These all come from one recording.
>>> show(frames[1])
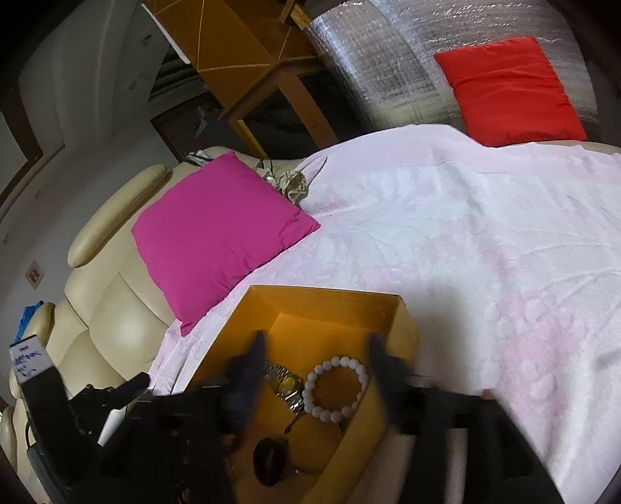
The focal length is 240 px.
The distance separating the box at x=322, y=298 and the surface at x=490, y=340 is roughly 155mm.
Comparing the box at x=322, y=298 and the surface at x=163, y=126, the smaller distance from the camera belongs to the box at x=322, y=298.
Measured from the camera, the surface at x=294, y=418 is 193mm away.
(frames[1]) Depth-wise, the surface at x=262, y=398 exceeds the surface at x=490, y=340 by 82mm.
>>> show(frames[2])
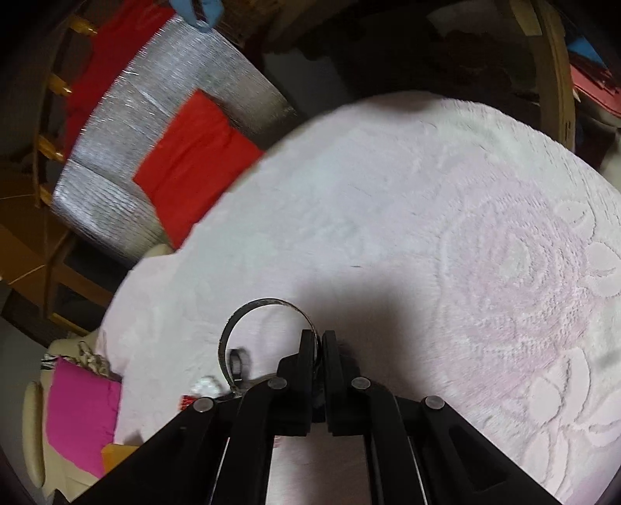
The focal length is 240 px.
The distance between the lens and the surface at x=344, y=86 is 697mm.
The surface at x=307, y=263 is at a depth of 219mm.
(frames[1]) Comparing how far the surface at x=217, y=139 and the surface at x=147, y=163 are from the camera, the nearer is the surface at x=147, y=163.
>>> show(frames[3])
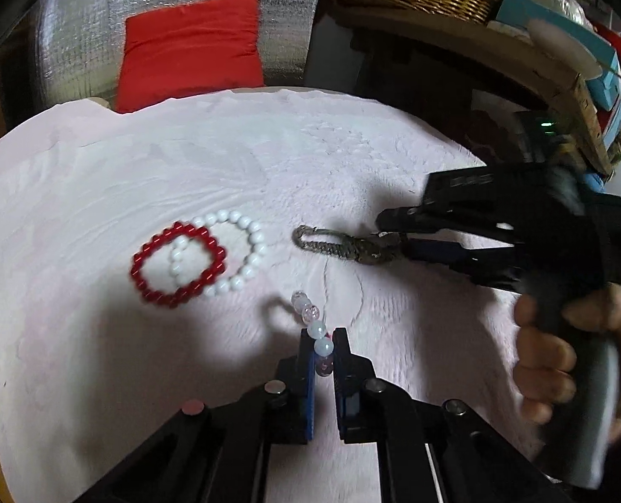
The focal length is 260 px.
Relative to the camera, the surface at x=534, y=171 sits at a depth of 83mm.
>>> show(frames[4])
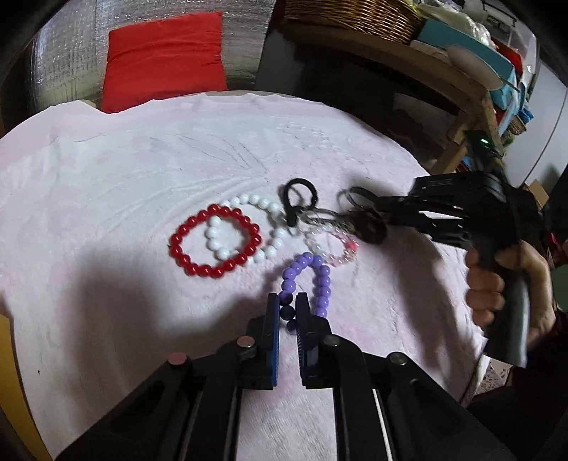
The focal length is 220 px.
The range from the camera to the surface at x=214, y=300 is 139mm.
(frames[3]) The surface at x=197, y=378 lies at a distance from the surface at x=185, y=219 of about 121mm.
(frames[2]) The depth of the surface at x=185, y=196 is 617mm.
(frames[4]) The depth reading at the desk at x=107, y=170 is 191mm.
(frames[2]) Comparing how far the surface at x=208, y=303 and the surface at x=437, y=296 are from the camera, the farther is the surface at x=208, y=303.
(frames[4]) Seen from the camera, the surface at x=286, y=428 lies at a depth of 98mm.
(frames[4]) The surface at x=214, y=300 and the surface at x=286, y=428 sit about 98mm from each other.
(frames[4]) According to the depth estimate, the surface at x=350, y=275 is 177mm from the camera.
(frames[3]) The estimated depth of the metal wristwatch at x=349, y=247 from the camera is 193mm.
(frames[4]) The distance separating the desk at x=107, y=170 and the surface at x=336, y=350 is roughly 294mm.
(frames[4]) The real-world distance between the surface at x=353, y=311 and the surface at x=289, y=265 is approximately 62mm.
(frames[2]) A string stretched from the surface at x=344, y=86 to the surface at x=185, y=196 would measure 694mm.
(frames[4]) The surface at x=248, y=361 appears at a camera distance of 74mm.
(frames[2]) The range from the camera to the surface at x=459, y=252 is 141mm.
